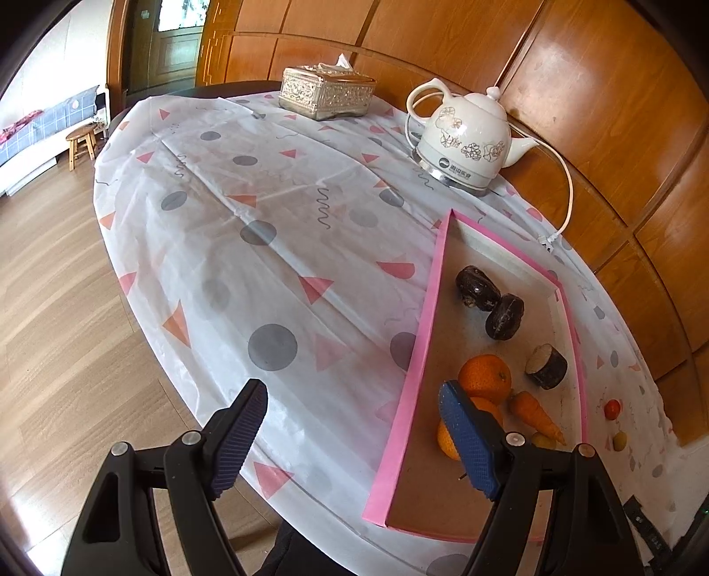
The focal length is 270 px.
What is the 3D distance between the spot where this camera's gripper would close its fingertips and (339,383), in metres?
0.033

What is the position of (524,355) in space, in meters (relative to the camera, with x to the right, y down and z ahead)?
(0.167, 0.045, 0.223)

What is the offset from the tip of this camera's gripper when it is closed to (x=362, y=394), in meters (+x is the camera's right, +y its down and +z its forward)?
(0.006, 0.018, 0.031)

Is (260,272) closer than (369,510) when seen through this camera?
No

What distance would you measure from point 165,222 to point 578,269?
650 millimetres

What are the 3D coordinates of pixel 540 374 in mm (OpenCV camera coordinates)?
(163, 57, 189)

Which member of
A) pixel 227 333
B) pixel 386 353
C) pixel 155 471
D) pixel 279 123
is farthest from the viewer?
pixel 279 123

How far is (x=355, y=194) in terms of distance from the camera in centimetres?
28.7

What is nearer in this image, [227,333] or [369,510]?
[369,510]

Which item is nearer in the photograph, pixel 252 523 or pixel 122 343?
pixel 252 523

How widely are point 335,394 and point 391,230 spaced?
0.583 feet

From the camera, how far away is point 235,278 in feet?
0.588

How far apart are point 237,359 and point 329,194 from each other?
19.8 cm

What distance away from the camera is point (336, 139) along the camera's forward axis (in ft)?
1.208

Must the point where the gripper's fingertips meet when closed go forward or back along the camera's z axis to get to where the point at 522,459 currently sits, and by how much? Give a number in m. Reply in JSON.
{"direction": "back", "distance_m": 0.071}

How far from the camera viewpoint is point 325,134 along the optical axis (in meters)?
0.372

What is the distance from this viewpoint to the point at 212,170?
0.243m

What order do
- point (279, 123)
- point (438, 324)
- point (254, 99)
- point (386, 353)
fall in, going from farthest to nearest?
1. point (254, 99)
2. point (279, 123)
3. point (438, 324)
4. point (386, 353)

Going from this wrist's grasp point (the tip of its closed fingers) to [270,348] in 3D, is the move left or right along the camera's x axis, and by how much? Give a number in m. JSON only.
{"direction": "left", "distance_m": 0.050}

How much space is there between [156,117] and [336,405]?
0.502 m

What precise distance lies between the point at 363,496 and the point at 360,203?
0.883 ft

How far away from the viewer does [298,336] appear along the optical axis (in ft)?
0.557

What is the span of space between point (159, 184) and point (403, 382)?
298 mm

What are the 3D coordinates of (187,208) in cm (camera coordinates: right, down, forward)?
(-14.9, -9.0, 20.1)

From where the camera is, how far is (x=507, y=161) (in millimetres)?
359

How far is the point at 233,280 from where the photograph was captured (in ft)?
0.585

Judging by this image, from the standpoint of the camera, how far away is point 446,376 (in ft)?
0.602
